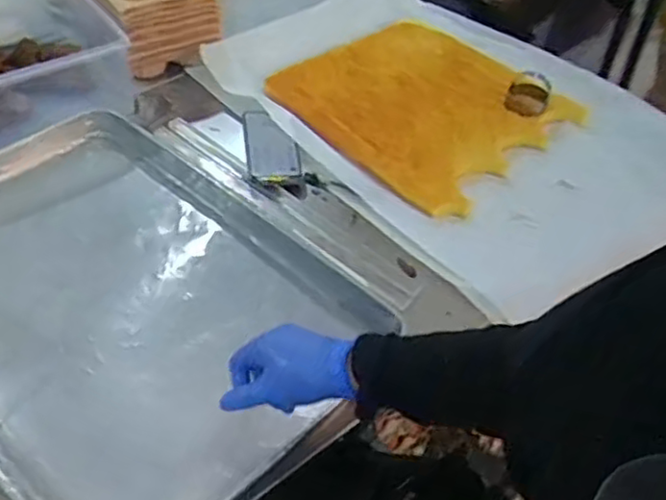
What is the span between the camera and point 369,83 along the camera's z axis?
1064 millimetres

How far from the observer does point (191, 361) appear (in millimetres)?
754

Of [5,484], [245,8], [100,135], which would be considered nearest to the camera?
[5,484]

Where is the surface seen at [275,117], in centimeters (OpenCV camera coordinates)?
(-8.4, -19.2, 101.8)

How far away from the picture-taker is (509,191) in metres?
0.958

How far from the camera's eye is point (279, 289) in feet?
2.663

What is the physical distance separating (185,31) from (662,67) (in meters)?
1.729

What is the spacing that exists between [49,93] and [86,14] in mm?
293

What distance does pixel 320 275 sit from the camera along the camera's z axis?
2.666 feet

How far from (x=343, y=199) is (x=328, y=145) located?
90 millimetres

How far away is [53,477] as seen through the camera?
2.137 ft

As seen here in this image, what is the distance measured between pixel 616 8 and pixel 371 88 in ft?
3.865

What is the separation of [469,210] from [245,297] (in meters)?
0.334

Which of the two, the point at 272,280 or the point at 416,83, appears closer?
the point at 272,280

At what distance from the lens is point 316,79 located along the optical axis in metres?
1.060

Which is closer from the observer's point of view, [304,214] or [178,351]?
[178,351]

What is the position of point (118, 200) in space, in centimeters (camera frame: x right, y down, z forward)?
(-28.3, -6.5, 92.4)

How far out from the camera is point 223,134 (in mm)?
1027

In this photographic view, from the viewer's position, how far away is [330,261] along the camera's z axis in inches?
32.77

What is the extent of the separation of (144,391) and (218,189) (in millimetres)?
309

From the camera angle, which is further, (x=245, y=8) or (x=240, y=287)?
(x=245, y=8)

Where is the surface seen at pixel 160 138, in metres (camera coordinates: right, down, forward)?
(-0.248, -0.159, 1.004)

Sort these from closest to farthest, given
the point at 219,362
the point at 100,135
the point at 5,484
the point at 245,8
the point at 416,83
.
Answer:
1. the point at 5,484
2. the point at 219,362
3. the point at 100,135
4. the point at 416,83
5. the point at 245,8
